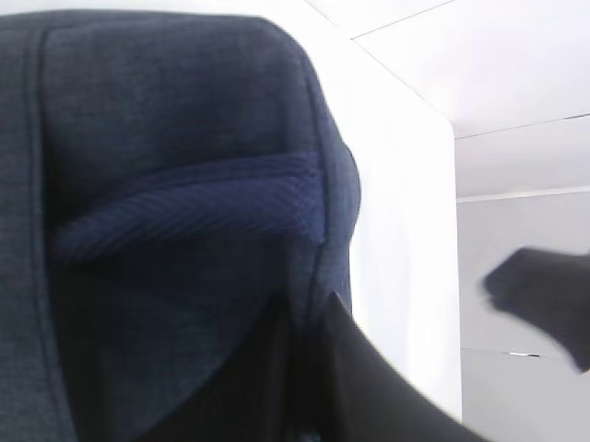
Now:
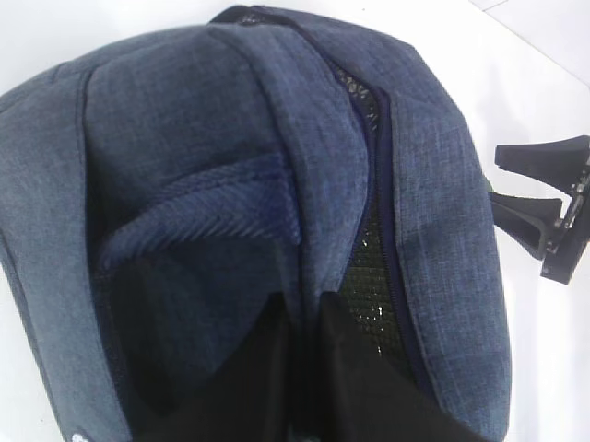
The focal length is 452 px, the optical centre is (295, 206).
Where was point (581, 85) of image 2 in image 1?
[442, 114]
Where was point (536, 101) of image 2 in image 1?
[401, 126]
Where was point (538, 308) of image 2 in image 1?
[399, 327]
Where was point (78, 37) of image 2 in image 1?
out of view
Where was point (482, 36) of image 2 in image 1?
[350, 57]
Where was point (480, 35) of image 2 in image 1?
[348, 56]
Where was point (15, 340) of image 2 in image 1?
out of view
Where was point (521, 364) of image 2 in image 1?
hidden
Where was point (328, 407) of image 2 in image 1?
on the gripper
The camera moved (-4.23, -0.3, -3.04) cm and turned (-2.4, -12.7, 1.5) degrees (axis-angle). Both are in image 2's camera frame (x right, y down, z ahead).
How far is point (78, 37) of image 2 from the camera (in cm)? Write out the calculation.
In image 1: out of view, so can't triangulate
Estimated depth ≈ 26.3 cm
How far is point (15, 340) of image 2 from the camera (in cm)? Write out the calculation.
In image 1: out of view, so can't triangulate
Estimated depth ≈ 23.5 cm
